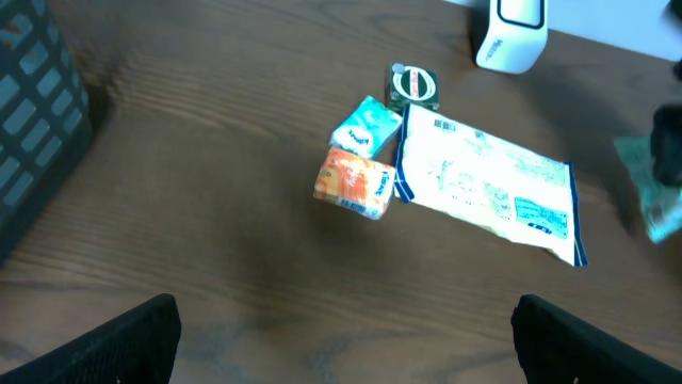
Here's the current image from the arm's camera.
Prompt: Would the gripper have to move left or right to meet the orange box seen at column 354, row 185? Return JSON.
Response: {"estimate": "right"}

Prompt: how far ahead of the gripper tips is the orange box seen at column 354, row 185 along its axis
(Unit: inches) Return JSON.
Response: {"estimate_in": 9.5}

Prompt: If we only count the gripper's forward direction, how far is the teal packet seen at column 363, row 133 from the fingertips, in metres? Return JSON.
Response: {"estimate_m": 0.289}

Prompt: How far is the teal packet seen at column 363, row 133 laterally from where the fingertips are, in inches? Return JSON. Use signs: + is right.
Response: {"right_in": 0.8}

